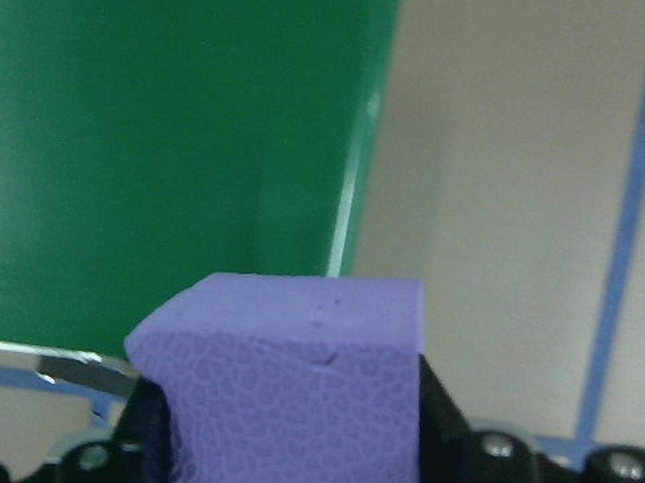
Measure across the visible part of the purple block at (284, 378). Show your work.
Actual size ≈ 6.4 cm
Edge pixels: (146, 378), (429, 378)
Size in the image = 429 - 146 = 283 px
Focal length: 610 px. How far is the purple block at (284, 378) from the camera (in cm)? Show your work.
Distance from the camera = focal length × actual size / size in the image = 610 × 6.4 / 283 = 13.8 cm
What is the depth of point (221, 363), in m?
0.138
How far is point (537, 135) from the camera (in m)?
0.286
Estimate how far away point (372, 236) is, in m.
0.292
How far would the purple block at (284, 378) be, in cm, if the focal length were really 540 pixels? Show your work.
Distance from the camera = focal length × actual size / size in the image = 540 × 6.4 / 283 = 12.2 cm
